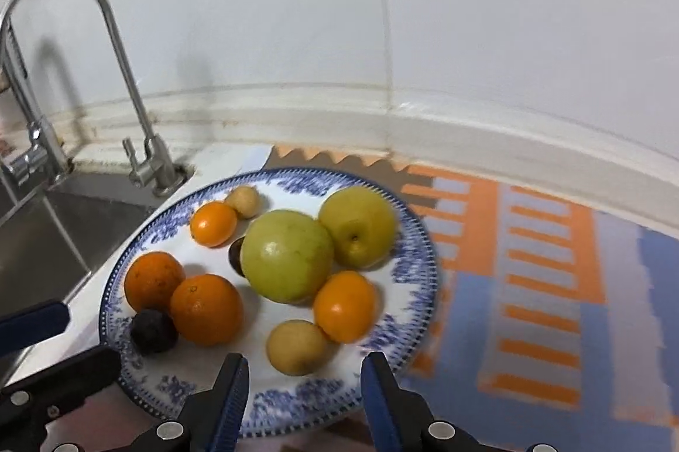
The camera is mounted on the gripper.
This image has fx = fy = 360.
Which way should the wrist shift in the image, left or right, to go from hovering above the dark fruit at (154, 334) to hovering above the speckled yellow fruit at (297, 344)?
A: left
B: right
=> B
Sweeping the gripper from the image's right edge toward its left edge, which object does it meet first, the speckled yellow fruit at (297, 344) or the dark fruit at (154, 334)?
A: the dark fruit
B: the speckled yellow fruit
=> B
